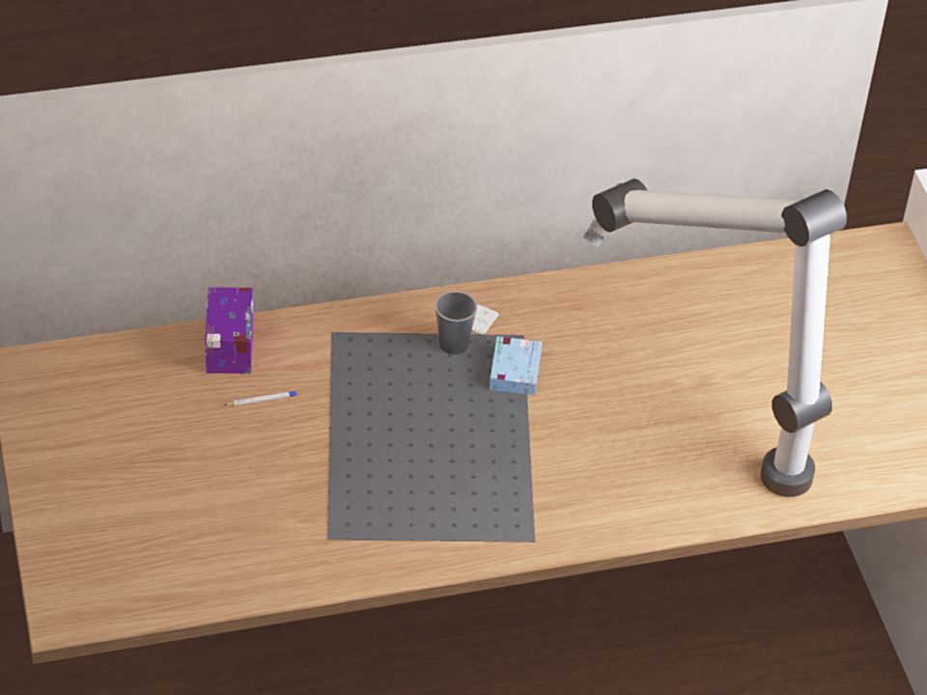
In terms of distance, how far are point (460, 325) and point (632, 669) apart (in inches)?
35.66

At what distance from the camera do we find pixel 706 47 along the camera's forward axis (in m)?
4.117

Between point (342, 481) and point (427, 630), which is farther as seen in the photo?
point (427, 630)

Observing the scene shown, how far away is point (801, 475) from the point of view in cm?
370.0

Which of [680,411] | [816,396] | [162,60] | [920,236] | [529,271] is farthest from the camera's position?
[162,60]

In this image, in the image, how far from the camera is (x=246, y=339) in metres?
3.785

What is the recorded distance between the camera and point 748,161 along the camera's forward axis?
14.227ft

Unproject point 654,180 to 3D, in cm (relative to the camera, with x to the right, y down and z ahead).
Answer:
(33.0, -29.0, 431.3)

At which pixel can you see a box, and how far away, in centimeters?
(516, 366), 383.5 centimeters

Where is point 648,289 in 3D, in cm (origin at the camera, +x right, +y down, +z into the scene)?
(29.7, -9.4, 400.4)

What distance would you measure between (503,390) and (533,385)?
4.9 centimetres

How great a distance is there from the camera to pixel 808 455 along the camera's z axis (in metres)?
3.729

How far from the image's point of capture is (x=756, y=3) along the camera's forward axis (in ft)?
18.836

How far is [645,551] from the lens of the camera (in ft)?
11.919

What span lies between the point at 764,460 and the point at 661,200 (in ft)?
1.466

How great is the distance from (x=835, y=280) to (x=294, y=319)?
878 mm

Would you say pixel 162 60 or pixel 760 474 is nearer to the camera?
pixel 760 474

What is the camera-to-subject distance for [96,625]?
3.495 meters
